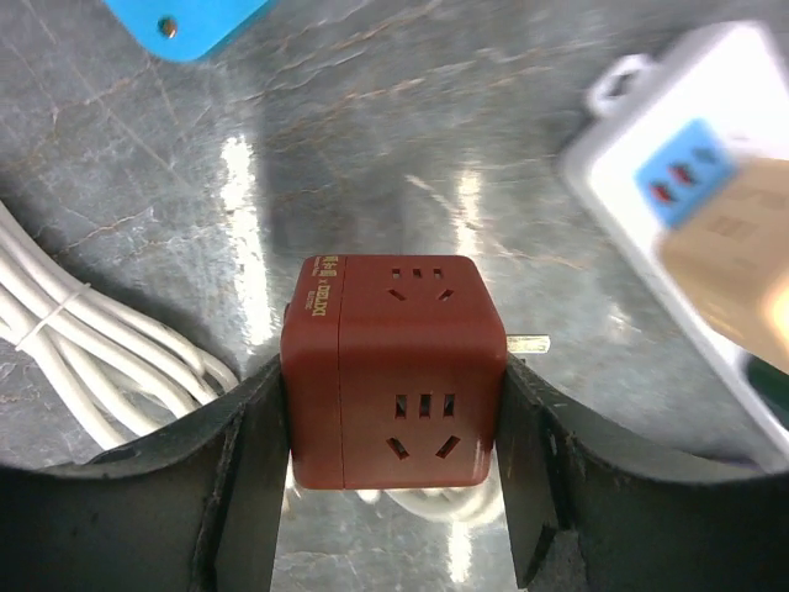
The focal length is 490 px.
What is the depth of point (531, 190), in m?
0.210
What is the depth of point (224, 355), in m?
0.215
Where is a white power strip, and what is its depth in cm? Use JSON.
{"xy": [719, 79], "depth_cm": 17.3}
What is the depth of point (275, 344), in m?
0.217
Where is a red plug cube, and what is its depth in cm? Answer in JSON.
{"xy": [396, 339], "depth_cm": 11.6}
